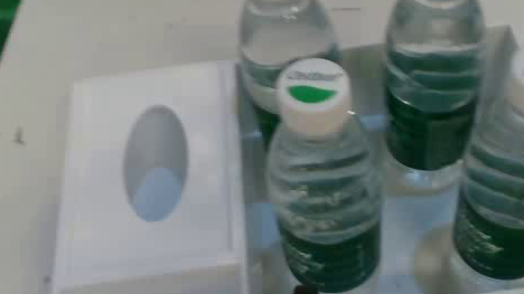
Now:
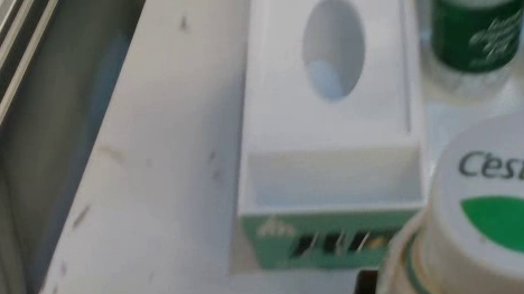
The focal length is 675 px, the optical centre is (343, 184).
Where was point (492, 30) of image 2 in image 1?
hidden
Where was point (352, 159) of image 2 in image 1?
[174, 282]
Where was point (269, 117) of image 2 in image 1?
[83, 246]
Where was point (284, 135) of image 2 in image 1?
[99, 265]
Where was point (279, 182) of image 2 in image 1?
out of view
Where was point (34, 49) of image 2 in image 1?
out of view
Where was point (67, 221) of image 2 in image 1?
out of view
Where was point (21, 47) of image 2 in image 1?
out of view
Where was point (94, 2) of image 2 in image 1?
out of view
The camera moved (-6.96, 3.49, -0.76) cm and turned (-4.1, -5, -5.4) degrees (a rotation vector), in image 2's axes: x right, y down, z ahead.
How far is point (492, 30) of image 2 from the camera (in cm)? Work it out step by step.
Match in image 1: hidden, so can't triangulate
Estimated depth ≈ 42.0 cm
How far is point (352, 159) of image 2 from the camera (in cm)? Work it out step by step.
Match in image 1: (174, 282)
Lens distortion: small
Without the rotation = (174, 282) rotated by (4.1, 5, 5.4) degrees = (230, 219)
Shift in x = 230 − 352 = -122 px
Pixels from centre = 230 − 343 = -113 px
Depth = (focal length × move right − pixels from centre × move ahead) / shift = (675 × (-6.96) − (-113) × (-0.76)) / (-122) = (-4698 − 85.88) / (-122) = -4783.88 / (-122) = 39.2 cm
